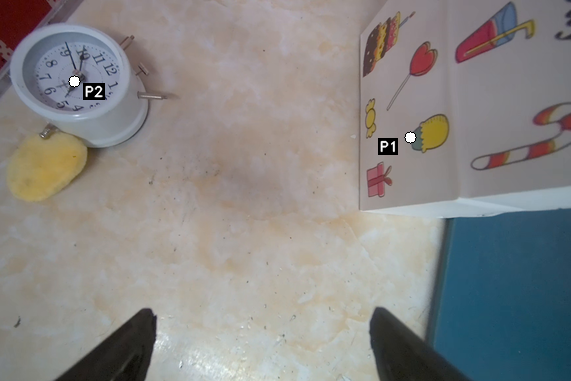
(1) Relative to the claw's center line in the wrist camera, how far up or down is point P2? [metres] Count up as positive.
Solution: +0.084
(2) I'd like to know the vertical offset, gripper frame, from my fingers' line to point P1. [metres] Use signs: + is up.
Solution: +0.044
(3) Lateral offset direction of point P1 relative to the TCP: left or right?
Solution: right
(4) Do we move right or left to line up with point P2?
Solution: left
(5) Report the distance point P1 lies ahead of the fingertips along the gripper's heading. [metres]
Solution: 0.128
